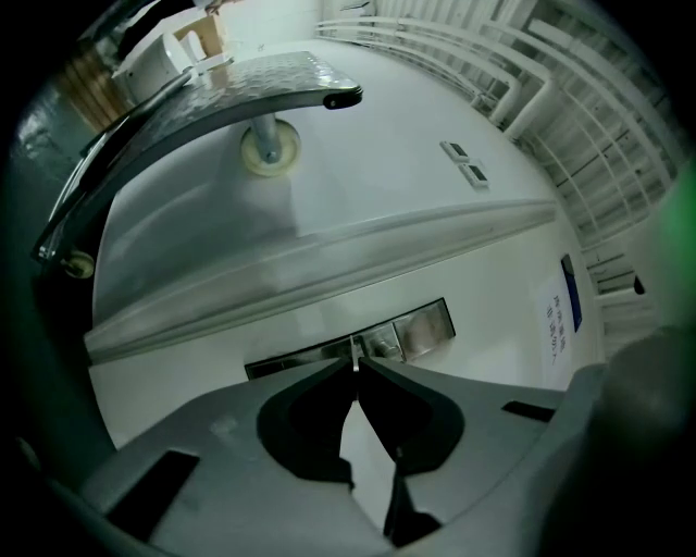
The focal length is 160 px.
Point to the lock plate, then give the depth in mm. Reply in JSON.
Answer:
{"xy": [427, 327], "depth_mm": 228}

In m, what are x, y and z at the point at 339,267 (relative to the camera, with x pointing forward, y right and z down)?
(0.258, -0.017, -0.016)

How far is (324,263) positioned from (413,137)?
0.50 metres

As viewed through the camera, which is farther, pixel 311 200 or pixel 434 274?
pixel 311 200

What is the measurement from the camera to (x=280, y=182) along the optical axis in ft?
1.03

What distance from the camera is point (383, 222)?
28.3 cm

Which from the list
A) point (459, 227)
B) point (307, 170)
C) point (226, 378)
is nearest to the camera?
point (226, 378)

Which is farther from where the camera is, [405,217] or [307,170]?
[307,170]

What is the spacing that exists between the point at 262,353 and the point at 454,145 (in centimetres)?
76.0

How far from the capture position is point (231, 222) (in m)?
0.28

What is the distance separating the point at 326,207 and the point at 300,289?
0.562 ft

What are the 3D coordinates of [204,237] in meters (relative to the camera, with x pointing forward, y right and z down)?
(0.261, -0.292, -0.079)

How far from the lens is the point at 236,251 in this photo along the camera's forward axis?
0.26 metres

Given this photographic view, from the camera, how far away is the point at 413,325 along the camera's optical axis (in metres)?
0.23

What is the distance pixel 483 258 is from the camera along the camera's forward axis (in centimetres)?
27.8

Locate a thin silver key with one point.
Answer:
[355, 356]

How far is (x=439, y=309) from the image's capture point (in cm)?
23.8

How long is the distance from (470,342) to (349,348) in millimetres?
211

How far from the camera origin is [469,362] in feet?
0.75
